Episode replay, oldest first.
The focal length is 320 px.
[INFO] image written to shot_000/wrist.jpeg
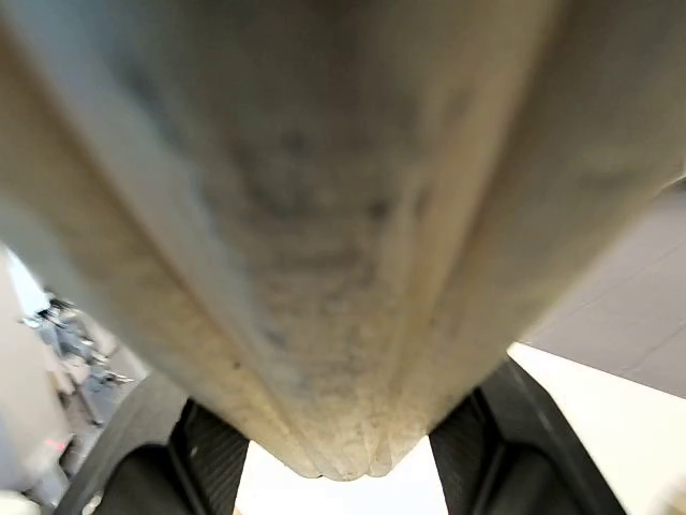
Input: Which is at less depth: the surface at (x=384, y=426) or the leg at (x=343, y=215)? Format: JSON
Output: {"estimate": "leg at (x=343, y=215)"}
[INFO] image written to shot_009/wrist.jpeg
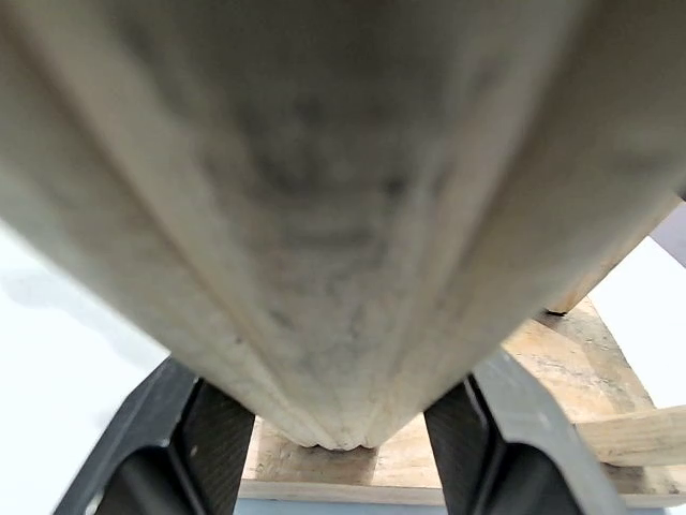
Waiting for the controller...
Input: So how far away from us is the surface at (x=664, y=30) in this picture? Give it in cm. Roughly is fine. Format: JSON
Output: {"estimate_cm": 3}
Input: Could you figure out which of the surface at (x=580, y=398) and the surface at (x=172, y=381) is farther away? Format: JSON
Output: {"estimate": "surface at (x=580, y=398)"}
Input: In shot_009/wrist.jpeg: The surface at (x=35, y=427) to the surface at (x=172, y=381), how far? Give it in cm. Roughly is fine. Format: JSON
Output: {"estimate_cm": 12}
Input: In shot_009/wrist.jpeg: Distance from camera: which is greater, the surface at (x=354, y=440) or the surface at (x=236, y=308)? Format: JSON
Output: {"estimate": "surface at (x=354, y=440)"}
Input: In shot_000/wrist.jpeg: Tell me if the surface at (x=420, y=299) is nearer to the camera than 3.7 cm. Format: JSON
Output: {"estimate": false}
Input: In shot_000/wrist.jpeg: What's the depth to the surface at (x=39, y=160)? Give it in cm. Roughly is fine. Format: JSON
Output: {"estimate_cm": 5}
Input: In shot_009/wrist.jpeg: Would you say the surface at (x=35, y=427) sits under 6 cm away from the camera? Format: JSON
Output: {"estimate": false}
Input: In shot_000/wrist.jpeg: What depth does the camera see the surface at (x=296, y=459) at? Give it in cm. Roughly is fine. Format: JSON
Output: {"estimate_cm": 9}
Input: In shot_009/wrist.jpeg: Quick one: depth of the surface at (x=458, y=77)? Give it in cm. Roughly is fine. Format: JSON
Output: {"estimate_cm": 3}
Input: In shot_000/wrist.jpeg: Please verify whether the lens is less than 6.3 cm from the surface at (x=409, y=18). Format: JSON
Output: {"estimate": true}
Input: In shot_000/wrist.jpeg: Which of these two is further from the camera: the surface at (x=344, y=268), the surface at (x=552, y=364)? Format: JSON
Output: {"estimate": "surface at (x=552, y=364)"}
